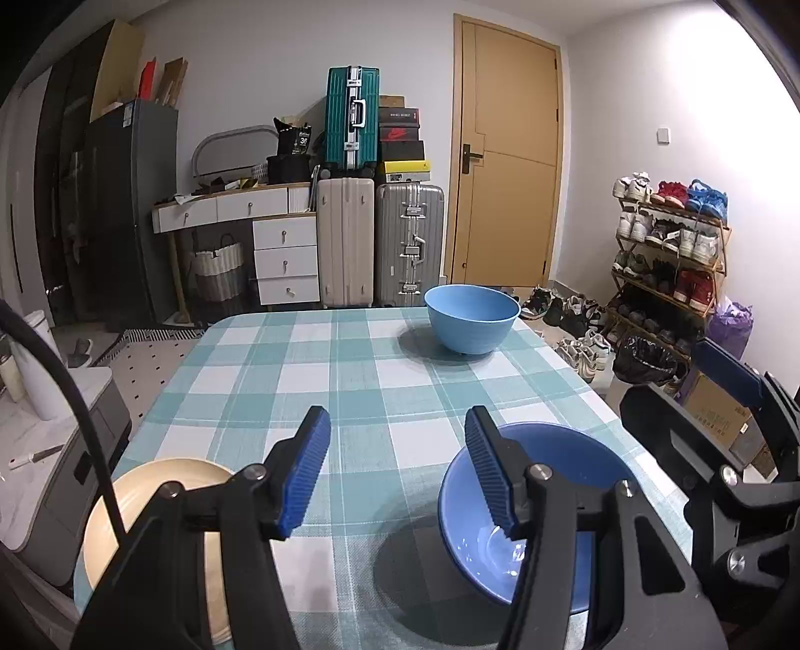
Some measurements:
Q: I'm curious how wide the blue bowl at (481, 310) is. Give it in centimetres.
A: about 13.4 cm
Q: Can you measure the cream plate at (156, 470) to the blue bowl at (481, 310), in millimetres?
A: about 576 mm
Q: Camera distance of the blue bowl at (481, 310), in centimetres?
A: about 57.8 cm
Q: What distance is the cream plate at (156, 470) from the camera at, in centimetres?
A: about 21.9 cm
